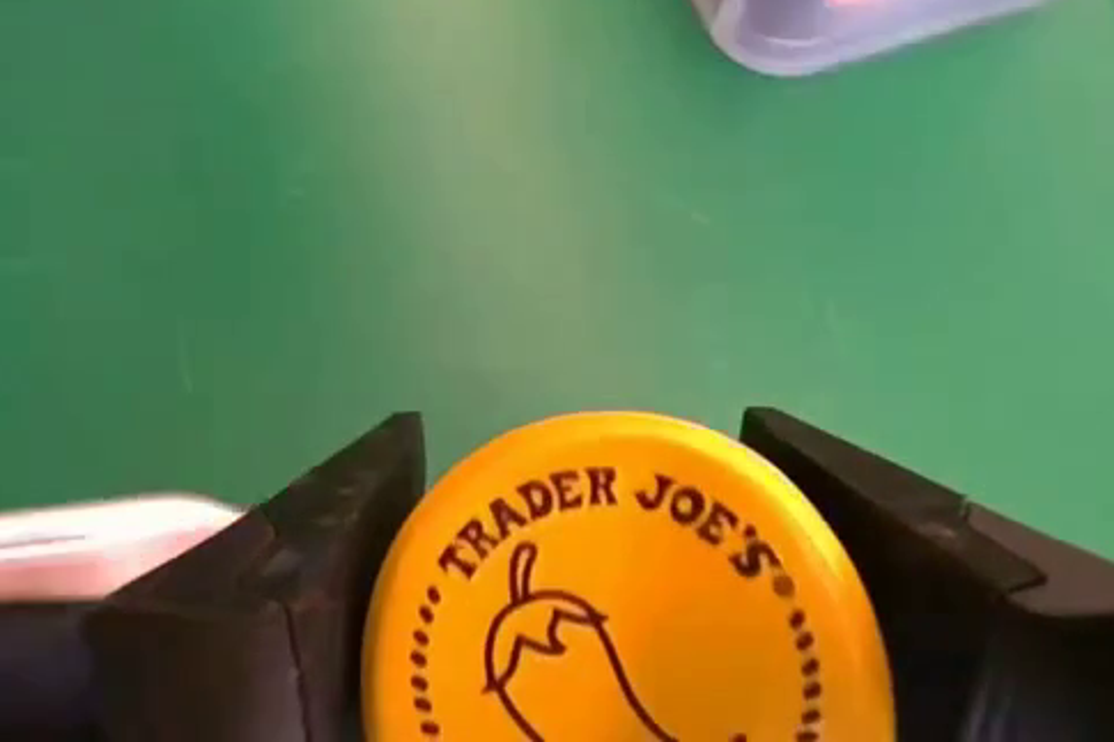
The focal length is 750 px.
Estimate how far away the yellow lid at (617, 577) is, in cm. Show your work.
Physical size ≈ 4.4 cm
Opposite edges: (380, 577), (857, 577)
Size in the image = 857 - 380 = 477 px
Depth = focal length × physical size / size in the image = 750 × 4.4 / 477 = 6.9 cm
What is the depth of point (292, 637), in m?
0.059
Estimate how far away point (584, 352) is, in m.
0.208
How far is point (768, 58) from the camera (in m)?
0.228
